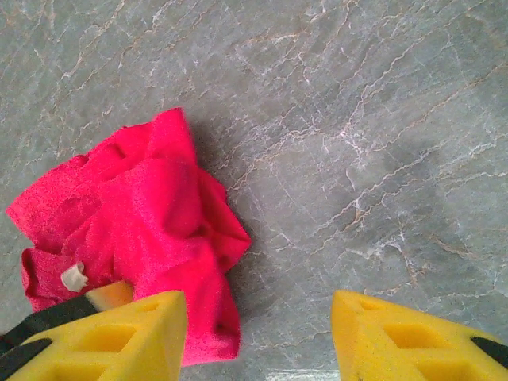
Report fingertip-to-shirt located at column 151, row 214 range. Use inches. Roughly 4.5 inches
